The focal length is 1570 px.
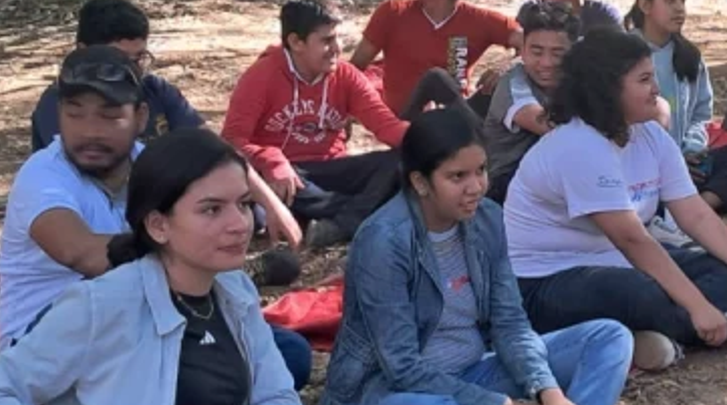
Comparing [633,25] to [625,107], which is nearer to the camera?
[625,107]

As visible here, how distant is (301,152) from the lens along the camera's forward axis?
20.3 feet

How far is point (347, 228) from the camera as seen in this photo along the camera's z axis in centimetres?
604

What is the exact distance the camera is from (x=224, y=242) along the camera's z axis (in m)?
3.04

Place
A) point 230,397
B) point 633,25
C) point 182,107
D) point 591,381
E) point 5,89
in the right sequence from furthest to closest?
point 5,89
point 633,25
point 182,107
point 591,381
point 230,397

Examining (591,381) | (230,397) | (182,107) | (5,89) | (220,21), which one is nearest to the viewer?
(230,397)

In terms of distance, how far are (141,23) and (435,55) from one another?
2.02 meters

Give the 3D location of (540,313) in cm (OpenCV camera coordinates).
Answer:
(52, 33, 461)

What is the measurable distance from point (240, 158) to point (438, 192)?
0.79 metres

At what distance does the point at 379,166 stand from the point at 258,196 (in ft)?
2.84

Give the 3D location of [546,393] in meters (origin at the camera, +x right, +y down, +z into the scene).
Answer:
(0.44, 0.46, 3.74)

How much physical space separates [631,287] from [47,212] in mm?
1664

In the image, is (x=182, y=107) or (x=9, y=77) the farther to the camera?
(x=9, y=77)

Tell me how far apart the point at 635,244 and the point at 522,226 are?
38cm

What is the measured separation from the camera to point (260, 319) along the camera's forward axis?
10.8 ft

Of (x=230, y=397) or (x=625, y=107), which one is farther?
(x=625, y=107)

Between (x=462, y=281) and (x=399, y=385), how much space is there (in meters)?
0.33

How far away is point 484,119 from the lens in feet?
20.9

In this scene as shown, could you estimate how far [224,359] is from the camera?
3.20 meters

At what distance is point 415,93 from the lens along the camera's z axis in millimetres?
6342

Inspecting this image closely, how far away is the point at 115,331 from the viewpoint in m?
3.00

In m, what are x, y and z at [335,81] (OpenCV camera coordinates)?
(-0.10, -0.46, 6.08)

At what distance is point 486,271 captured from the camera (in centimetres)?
396
